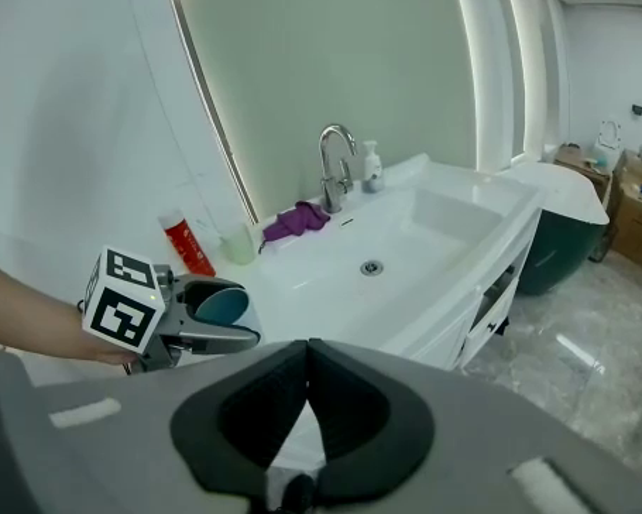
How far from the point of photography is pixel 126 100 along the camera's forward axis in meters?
0.31

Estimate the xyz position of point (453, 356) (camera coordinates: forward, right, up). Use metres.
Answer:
(0.578, 0.403, -0.308)

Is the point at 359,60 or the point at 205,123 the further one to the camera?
the point at 359,60

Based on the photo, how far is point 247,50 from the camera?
0.47 meters

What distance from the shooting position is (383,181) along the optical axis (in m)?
0.67

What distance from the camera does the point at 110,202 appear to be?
1.319ft

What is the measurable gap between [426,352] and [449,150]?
3.892ft

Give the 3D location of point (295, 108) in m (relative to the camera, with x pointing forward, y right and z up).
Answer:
(0.635, -0.083, 0.516)

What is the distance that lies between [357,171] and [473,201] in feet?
1.25

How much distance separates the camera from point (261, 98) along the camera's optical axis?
571 millimetres

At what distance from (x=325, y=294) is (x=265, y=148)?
0.52 m

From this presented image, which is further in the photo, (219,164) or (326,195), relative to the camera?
(326,195)

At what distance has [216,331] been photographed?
0.713 feet

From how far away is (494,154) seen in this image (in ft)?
3.77

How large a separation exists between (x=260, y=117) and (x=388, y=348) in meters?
0.73

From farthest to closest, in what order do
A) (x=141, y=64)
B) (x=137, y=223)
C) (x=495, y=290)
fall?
(x=495, y=290) > (x=137, y=223) > (x=141, y=64)

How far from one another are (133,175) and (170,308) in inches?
17.79

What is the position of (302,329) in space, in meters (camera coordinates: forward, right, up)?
(0.498, -0.042, -0.173)

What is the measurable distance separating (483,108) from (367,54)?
3.196 feet

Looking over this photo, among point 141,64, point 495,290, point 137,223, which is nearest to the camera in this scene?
point 141,64

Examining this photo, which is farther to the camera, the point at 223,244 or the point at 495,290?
the point at 495,290

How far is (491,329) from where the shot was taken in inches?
24.91

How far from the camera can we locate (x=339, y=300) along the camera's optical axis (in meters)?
0.56
